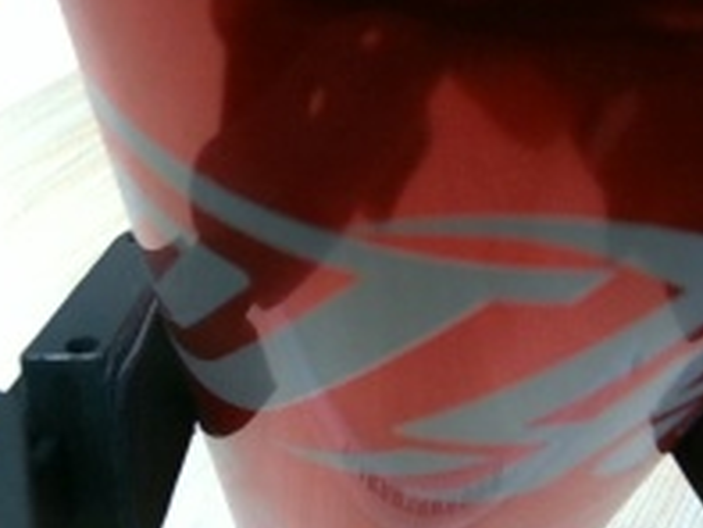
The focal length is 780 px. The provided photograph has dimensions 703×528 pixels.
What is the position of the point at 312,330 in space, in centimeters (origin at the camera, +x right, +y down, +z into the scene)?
(-0.3, 0.5, 5.6)

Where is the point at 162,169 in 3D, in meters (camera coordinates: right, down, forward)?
(-0.013, -0.006, 0.052)

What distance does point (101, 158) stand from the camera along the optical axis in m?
0.35

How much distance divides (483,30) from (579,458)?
4.4 cm

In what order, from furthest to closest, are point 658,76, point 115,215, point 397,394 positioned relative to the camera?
point 115,215, point 397,394, point 658,76

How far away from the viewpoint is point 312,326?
0.06m

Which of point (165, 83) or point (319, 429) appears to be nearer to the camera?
point (165, 83)

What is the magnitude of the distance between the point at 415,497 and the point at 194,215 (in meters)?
0.03

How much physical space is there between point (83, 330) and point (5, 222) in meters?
0.28

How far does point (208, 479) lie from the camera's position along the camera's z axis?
0.843 ft

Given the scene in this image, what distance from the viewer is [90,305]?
8.2 centimetres

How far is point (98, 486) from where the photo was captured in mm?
75

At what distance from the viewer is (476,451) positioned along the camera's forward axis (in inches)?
2.48

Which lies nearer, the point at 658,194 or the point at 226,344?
the point at 658,194

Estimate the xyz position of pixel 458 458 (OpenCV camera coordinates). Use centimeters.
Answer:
(0.9, 1.6, 6.4)

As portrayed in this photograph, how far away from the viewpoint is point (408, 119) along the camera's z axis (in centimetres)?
4.0

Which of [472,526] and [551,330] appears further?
[472,526]

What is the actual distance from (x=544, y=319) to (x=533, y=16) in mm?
22

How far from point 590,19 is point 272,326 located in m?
0.03

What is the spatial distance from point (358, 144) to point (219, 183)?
0.01m

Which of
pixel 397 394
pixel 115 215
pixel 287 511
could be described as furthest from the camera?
pixel 115 215

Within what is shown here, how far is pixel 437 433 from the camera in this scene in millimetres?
61

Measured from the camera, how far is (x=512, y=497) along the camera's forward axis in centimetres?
7.0
